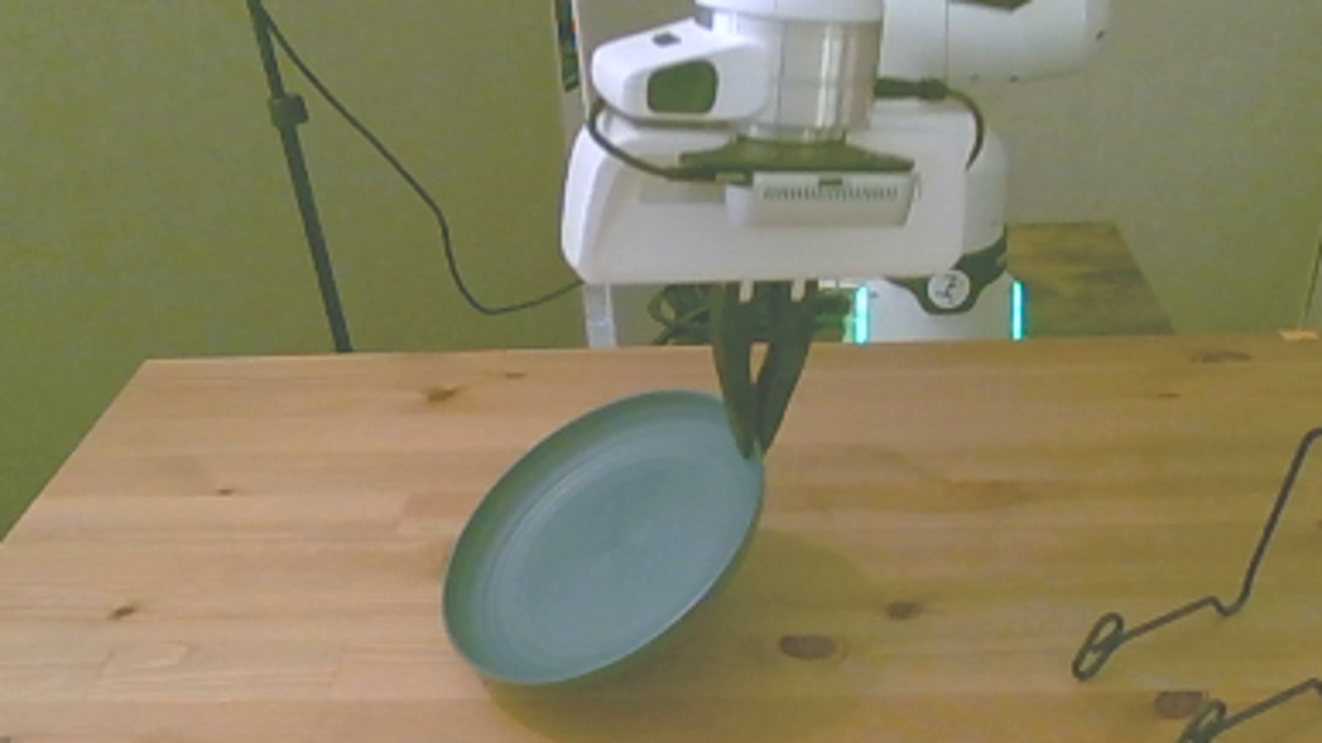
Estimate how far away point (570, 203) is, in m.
0.619
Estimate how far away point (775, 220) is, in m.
0.641
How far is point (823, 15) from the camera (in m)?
0.579
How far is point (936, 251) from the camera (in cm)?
67.5
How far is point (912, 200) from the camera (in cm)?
65.9
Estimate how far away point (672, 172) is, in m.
0.617
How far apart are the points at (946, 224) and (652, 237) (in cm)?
15.1
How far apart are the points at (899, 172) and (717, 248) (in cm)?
9.7
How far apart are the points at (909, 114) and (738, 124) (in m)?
0.104
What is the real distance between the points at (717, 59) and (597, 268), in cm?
10.9
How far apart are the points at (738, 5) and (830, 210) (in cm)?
11.1
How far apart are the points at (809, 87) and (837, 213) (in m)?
0.076
